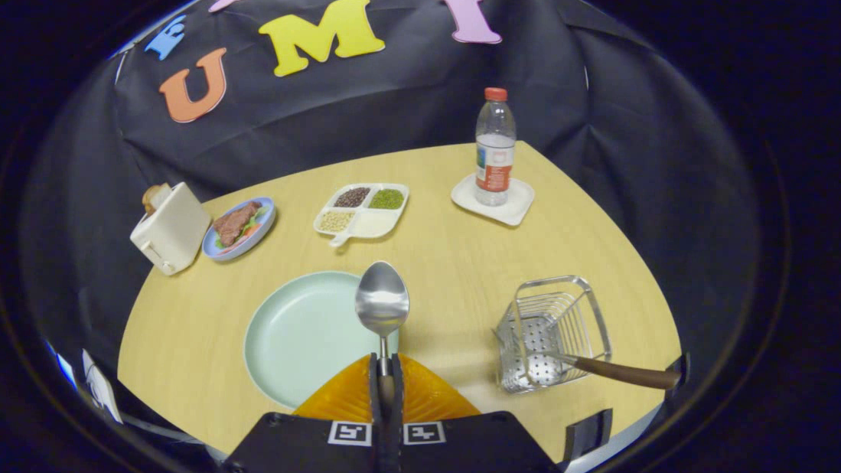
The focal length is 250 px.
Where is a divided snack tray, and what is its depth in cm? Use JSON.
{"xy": [370, 223], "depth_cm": 41.8}
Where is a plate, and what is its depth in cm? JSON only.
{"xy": [309, 338], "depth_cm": 27.6}
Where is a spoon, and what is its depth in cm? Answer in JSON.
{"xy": [380, 295], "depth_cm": 16.4}
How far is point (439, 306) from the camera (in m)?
0.290
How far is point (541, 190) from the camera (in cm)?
41.8
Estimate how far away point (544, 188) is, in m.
0.420
